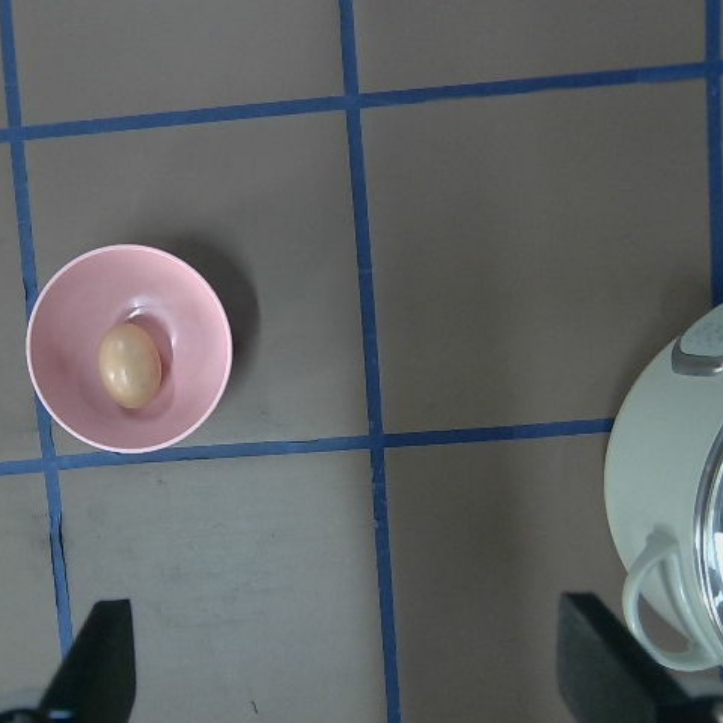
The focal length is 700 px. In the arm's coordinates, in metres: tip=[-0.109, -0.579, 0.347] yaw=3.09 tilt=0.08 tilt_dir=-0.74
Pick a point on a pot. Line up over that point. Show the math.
Pot: at (684, 452)
Where the gripper would land: (334, 418)
Error right in the picture ≈ 0.194 m
Error up in the picture ≈ -0.006 m
Picture right, in the arm's axes = (cos(yaw), sin(yaw)) = (cos(3.09), sin(3.09)) = (-0.999, 0.052)
Picture up, in the arm's axes = (-sin(yaw), cos(yaw)) = (-0.052, -0.999)
Move = error right × picture right + error up × picture up = 0.194 × (-0.999, 0.052) + (-0.006) × (-0.052, -0.999) = (-0.193, 0.016) m
New position = tip + move = (-0.109, -0.579) + (-0.193, 0.016) = (-0.302, -0.563) m
Distance to move = √((-0.193)² + 0.016²) = 0.194 m
Lined up before moving (within 0.02 m)? 0.194 ≥ 0.02, so no
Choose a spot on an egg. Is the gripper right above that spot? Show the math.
Egg: at (128, 362)
Where the gripper would land: (334, 418)
Error right in the picture ≈ -0.139 m
Error up in the picture ≈ 0.044 m
Picture right, in the arm's axes = (cos(yaw), sin(yaw)) = (cos(3.09), sin(3.09)) = (-0.999, 0.052)
Picture up, in the arm's axes = (-sin(yaw), cos(yaw)) = (-0.052, -0.999)
Move = error right × picture right + error up × picture up = -0.139 × (-0.999, 0.052) + 0.044 × (-0.052, -0.999) = (0.137, -0.051) m
New position = tip + move = (-0.109, -0.579) + (0.137, -0.051) = (0.028, -0.630) m
Distance to move = √(0.137² + (-0.051)²) = 0.146 m
Lined up (within 0.02 m)? 0.146 ≥ 0.02, so no
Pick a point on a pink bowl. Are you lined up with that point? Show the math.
Pink bowl: at (139, 285)
Where the gripper would land: (334, 418)
Error right in the picture ≈ -0.135 m
Error up in the picture ≈ 0.096 m
Picture right, in the arm's axes = (cos(yaw), sin(yaw)) = (cos(3.09), sin(3.09)) = (-0.999, 0.052)
Picture up, in the arm's axes = (-sin(yaw), cos(yaw)) = (-0.052, -0.999)
Move = error right × picture right + error up × picture up = -0.135 × (-0.999, 0.052) + 0.096 × (-0.052, -0.999) = (0.130, -0.103) m
New position = tip + move = (-0.109, -0.579) + (0.130, -0.103) = (0.021, -0.682) m
Distance to move = √(0.130² + (-0.103)²) = 0.166 m
Lined up (within 0.02 m)? 0.166 ≥ 0.02, so no
